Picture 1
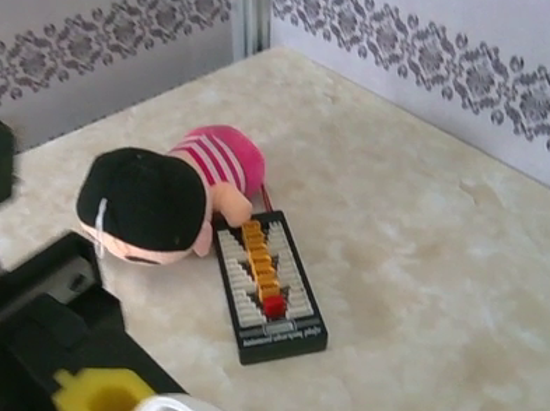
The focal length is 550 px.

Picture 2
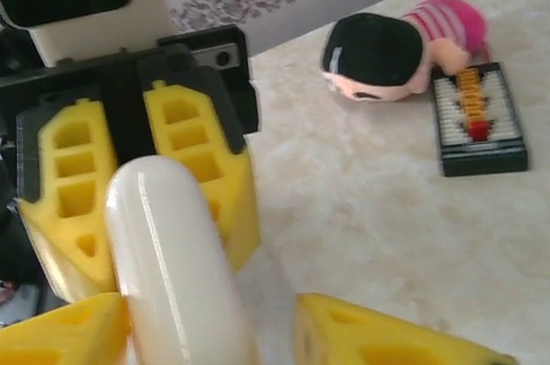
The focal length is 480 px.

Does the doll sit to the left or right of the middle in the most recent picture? right
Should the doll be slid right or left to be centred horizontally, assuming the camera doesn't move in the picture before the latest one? right
